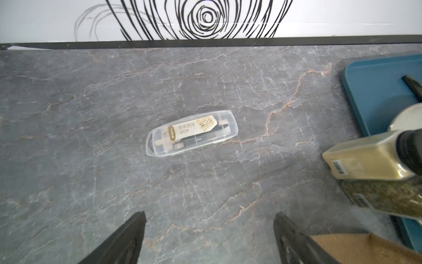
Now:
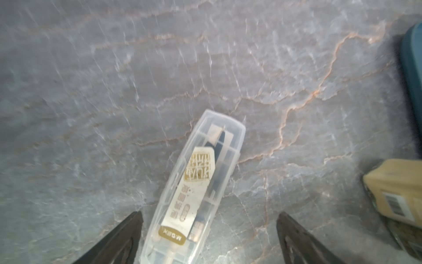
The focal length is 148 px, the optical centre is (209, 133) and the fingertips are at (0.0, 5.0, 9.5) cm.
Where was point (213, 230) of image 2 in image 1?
[226, 181]
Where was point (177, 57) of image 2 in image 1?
[205, 84]
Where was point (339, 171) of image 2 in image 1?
[306, 151]
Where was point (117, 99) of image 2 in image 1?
[173, 106]
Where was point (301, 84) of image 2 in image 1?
[279, 98]
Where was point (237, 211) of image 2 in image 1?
[240, 171]
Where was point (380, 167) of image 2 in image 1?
[331, 147]
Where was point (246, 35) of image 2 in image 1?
[244, 72]
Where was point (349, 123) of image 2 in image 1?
[311, 122]
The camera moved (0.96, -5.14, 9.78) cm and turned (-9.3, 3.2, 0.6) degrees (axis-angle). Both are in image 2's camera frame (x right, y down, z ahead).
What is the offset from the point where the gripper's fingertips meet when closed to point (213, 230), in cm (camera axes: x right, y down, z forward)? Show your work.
Same point in image 1: (226, 181)
Lens distortion: small
With the camera's turn undone = (226, 181) rotated by (9.3, -3.2, -0.6) degrees = (218, 155)
Parallax in y = 155 − 230 = -75 px
Pixels from centre = 155 − 133 = 22 px
Depth = (focal length × move down − pixels from centre × move ahead) ÷ parallax = (148 × (-5.14) − 22 × 9.78) ÷ (-75) = (-760.72 − 215.16) ÷ (-75) = -975.88 ÷ (-75) = 13.0 cm
Right of the camera ≈ 0.4 cm
Down from the camera ≈ 8.0 cm
From the fingertips = (right, down, depth) − fingertips = (0.4, 8.0, 13.0) − (0.0, 5.0, 9.5) = (0.4, 3.0, 3.5) cm
Is that point where the fingertips would close? no
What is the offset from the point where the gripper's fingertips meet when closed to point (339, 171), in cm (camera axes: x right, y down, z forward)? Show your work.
Same point in image 1: (306, 151)
Lens distortion: small
With the camera's turn undone = (306, 151) rotated by (9.3, -3.2, -0.6) degrees = (294, 126)
Parallax in x = 294 − 339 = -45 px
Pixels from centre = 294 − 209 = 85 px
Depth = (focal length × move right − pixels from centre × move ahead) ÷ parallax = (148 × 0.96 − 85 × 9.78) ÷ (-45) = (142.08 − 831.3) ÷ (-45) = -689.22 ÷ (-45) = 15.3 cm
Right of the camera ≈ 13.5 cm
Down from the camera ≈ 3.7 cm
From the fingertips = (right, down, depth) − fingertips = (13.5, 3.7, 15.3) − (0.0, 5.0, 9.5) = (13.5, -1.3, 5.8) cm
Is that point where the fingertips would close? no
